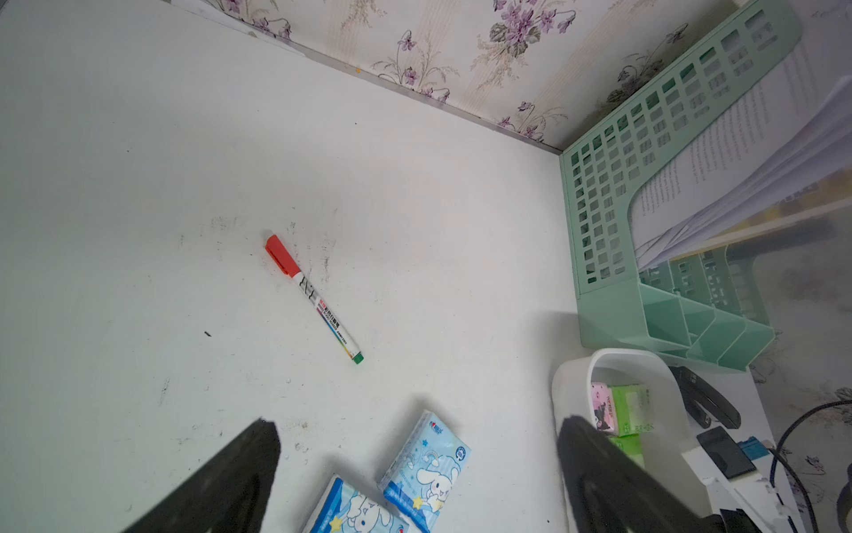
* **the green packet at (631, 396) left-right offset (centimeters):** 27 right
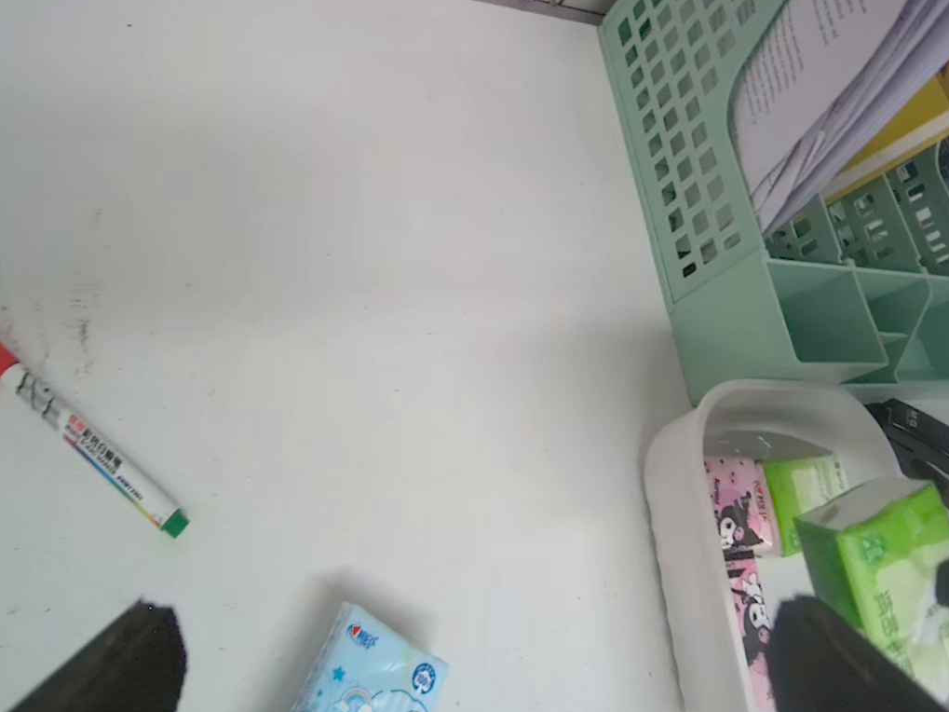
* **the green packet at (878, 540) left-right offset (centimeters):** 15 right
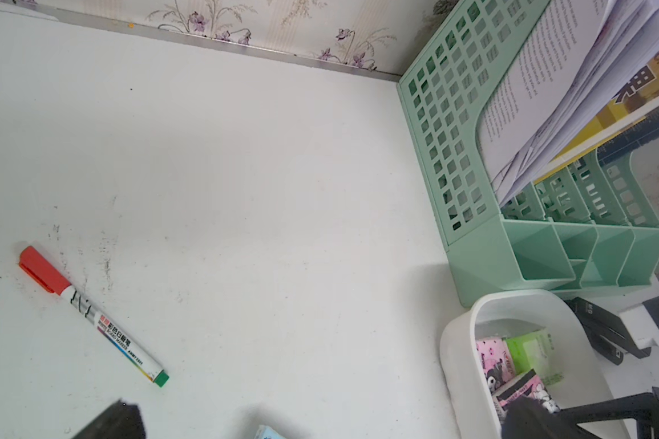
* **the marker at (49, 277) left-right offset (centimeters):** 21 left
